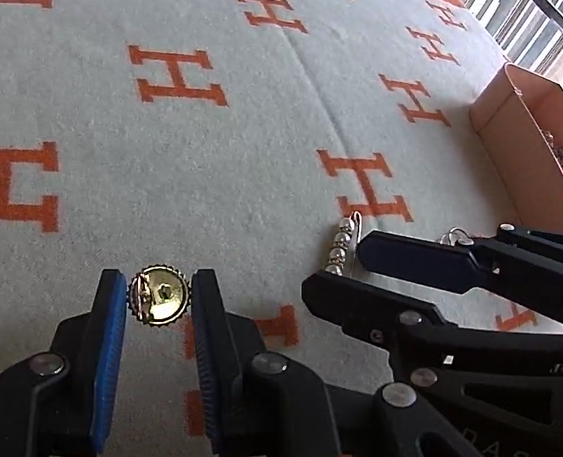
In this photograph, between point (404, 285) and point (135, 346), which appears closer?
point (135, 346)

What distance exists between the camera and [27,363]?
0.070 m

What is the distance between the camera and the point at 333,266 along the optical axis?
18.5 cm

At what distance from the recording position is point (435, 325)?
122 millimetres

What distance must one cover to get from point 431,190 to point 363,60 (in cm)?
11.0

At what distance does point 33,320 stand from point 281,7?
0.880 ft

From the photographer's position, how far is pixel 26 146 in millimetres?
155

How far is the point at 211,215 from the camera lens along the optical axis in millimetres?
177

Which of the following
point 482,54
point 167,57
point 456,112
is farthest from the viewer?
point 482,54

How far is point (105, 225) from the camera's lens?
15.5cm

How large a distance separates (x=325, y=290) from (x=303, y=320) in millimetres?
21

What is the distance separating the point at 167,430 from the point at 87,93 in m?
0.154

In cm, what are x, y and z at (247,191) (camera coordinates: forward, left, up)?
(19.1, 1.5, 1.7)

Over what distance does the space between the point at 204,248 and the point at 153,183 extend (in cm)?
3.6

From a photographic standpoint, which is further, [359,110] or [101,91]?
[359,110]

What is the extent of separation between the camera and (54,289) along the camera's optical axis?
0.446ft

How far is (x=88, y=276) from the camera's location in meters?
0.144

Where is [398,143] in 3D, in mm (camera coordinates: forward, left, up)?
(256, -74, 49)

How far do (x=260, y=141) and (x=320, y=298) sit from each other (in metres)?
0.088

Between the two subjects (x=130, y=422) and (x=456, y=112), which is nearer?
(x=130, y=422)

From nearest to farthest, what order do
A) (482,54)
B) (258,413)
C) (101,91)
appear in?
1. (258,413)
2. (101,91)
3. (482,54)

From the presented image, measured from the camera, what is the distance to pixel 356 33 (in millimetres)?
310

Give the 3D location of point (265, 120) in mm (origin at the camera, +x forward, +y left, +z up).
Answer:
(219, 8, 56)
